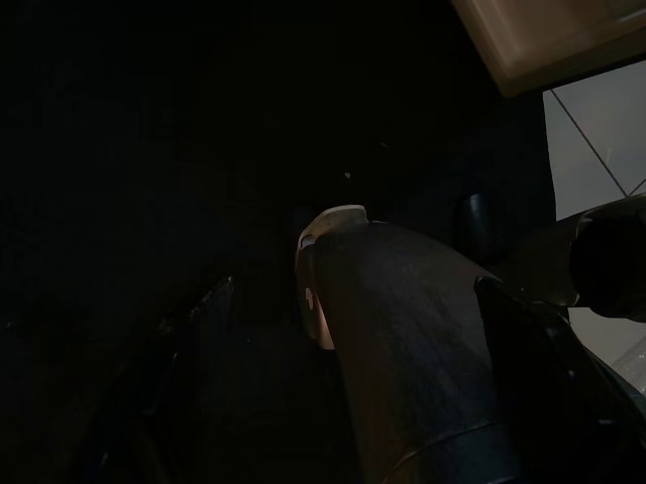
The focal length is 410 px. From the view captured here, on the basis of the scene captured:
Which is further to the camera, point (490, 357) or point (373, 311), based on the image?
point (373, 311)

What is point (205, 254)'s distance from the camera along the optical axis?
0.592 metres

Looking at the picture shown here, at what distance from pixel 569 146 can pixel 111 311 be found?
30.23 inches

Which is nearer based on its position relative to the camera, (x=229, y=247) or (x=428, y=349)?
(x=428, y=349)

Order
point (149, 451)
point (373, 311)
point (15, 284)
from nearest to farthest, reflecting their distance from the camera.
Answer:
point (149, 451) → point (373, 311) → point (15, 284)

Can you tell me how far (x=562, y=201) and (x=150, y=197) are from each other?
0.656 m

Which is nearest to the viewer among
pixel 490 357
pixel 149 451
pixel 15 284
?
pixel 149 451

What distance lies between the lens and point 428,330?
11.9 cm

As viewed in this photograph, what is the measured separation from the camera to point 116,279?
0.573 metres

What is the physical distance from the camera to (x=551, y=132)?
0.691 m

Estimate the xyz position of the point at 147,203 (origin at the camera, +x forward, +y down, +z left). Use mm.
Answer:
(574, -55, 249)

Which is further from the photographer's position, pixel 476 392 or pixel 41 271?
pixel 41 271

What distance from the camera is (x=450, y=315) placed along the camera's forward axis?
12.2 centimetres

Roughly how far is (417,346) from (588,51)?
1.510ft

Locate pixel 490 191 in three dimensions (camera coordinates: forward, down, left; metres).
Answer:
(0.661, -0.082, -0.263)

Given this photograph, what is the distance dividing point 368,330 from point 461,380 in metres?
0.038

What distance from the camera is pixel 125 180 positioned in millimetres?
569

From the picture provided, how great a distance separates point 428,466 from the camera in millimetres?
92

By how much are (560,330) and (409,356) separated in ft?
0.149

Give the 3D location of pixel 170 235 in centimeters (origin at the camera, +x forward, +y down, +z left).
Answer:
(58.1, -1.0, 22.1)

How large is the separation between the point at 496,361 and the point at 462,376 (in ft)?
0.039

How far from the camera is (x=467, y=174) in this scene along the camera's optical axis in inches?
25.70

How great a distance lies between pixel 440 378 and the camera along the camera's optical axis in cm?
10.6
